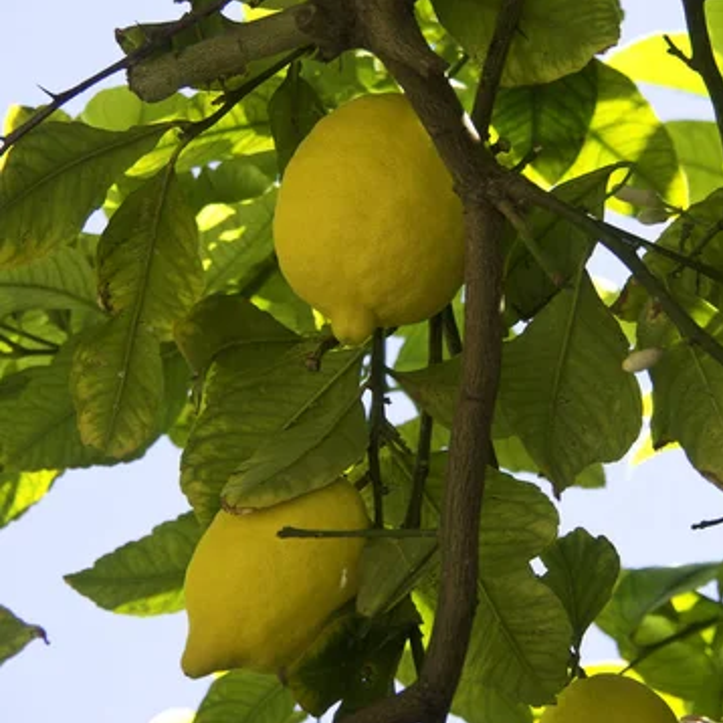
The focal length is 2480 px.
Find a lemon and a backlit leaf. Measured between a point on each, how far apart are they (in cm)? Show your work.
Lemon: at (370, 219), depth ≈ 87.1 cm
Backlit leaf: at (570, 386), depth ≈ 88.8 cm
Gap in the image plane ≈ 9.3 cm
Depth gap = 88.8 − 87.1 = 1.7 cm
Distance = √(gap in the image plane² + depth gap²) = √(9.3² + 1.7²) = 9.5 cm
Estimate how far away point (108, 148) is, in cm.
97.2
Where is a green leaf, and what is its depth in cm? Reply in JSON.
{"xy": [136, 316], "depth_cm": 98.7}
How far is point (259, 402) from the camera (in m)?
0.917
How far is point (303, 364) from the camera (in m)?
0.927
